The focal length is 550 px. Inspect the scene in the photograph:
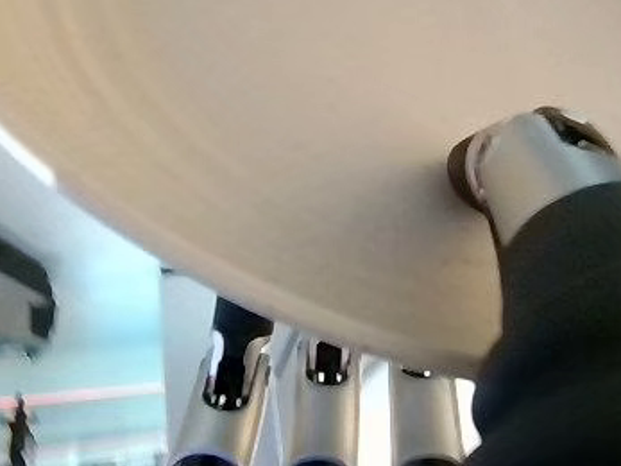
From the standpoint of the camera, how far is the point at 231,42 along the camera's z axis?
5.11 inches

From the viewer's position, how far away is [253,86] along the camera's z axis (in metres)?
0.127

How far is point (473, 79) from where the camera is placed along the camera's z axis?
0.142 meters

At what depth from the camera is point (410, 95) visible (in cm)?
13.6

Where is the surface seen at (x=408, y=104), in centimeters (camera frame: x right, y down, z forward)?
(2.5, -3.1, 13.4)

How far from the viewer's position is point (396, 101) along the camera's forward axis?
0.134 meters

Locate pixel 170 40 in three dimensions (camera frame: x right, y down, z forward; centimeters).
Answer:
(-3.0, -4.2, 12.5)

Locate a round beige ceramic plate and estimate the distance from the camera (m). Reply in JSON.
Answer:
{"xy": [373, 42], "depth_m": 0.142}

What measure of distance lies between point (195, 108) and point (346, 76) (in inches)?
1.51

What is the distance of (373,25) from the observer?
0.473 feet

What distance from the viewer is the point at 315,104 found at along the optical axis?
129mm

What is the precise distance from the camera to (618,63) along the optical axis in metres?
0.149
